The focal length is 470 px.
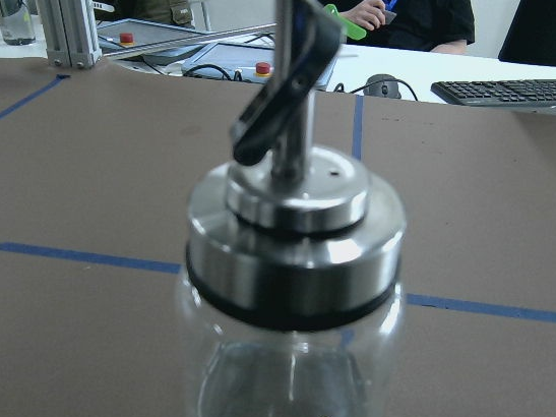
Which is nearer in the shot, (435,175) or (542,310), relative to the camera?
(542,310)

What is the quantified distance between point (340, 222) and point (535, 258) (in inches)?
13.04

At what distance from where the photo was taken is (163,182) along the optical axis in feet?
1.427

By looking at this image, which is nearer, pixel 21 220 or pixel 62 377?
pixel 62 377

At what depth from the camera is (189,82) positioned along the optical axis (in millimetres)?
663

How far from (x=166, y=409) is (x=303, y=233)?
18.9cm

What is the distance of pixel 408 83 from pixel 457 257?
0.667 metres

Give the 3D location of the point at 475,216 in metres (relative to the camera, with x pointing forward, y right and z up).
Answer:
(0.414, 0.176, -0.007)

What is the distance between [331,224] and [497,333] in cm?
25.2

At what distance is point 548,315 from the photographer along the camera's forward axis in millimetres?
314

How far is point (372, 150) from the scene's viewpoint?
1.693 feet

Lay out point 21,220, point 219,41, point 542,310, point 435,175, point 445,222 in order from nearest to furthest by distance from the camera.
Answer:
point 542,310 < point 21,220 < point 445,222 < point 435,175 < point 219,41

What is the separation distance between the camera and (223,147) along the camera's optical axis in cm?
50.1

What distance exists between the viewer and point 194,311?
0.111 metres

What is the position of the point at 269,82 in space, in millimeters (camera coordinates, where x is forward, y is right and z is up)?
(96, -2, 26)

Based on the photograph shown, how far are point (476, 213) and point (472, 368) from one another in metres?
0.182

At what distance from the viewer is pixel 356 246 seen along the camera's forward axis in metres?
0.098

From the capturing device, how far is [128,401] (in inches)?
9.74

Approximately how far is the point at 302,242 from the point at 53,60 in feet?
2.239

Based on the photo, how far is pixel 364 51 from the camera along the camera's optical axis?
48.12 inches

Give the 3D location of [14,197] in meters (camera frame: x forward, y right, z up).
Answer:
(0.402, -0.221, 0.009)

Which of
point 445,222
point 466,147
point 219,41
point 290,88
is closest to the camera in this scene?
point 290,88
